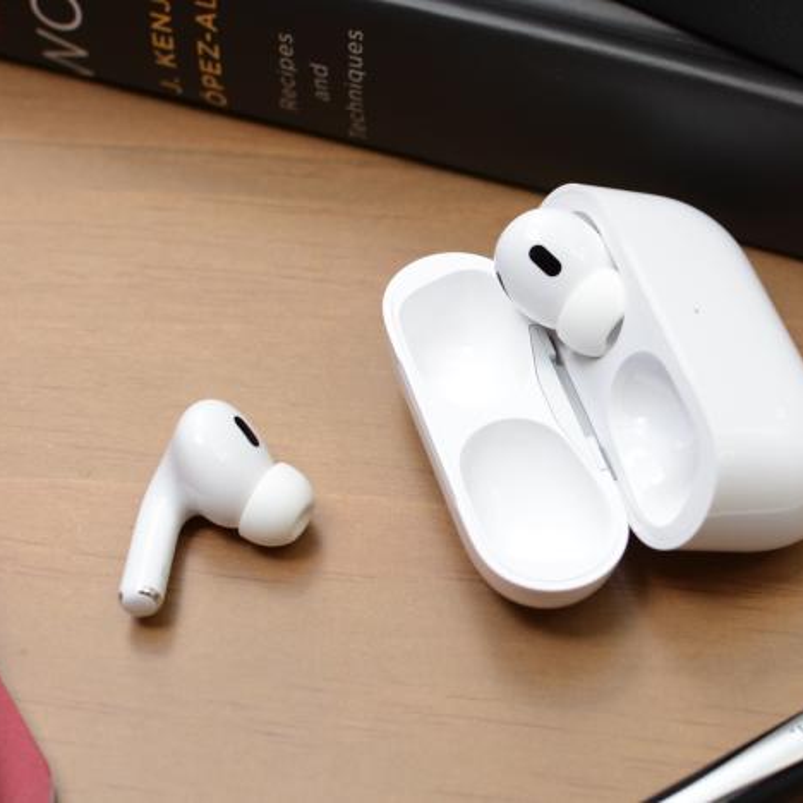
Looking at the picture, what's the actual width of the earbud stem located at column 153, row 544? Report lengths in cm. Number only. 0.6
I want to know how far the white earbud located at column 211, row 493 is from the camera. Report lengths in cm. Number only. 33.0
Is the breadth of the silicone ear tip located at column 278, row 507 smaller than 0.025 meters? yes
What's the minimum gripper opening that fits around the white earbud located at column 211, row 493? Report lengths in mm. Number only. 20
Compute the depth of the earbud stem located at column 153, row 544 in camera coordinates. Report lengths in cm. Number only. 33.0
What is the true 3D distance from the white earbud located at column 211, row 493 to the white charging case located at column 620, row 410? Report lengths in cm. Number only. 5.9
